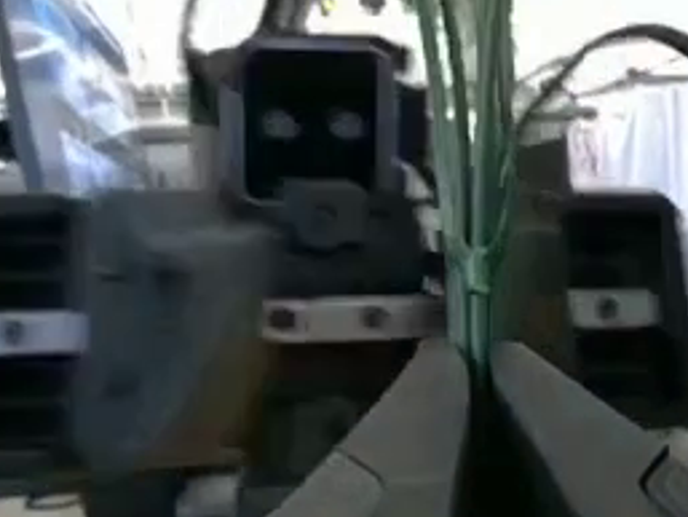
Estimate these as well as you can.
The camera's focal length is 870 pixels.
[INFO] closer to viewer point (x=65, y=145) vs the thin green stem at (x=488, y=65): the thin green stem at (x=488, y=65)
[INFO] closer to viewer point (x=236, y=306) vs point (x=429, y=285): point (x=236, y=306)
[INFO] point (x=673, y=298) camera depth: 21.7 centimeters
